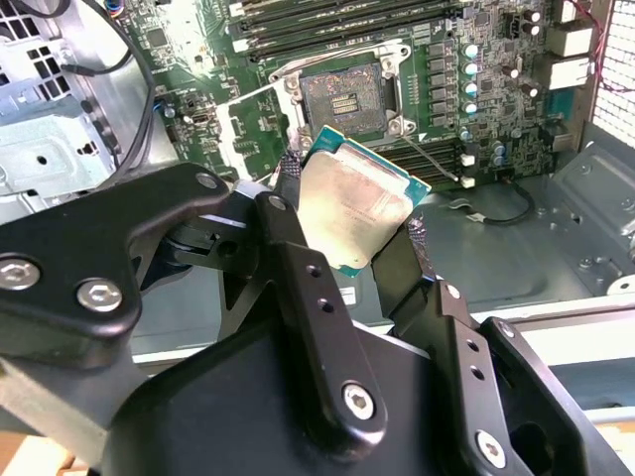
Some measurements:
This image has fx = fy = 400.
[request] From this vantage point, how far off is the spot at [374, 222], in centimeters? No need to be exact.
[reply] The spot at [374, 222] sits about 14cm away.
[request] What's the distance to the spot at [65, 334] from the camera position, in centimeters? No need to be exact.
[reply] Close to 6cm.
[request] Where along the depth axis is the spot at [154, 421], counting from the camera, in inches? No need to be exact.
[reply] 2in.
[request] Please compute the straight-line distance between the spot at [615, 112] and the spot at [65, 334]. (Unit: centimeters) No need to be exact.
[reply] That's roughly 30cm.
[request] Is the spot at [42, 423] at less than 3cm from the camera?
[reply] No
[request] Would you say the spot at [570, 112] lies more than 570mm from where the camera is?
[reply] No
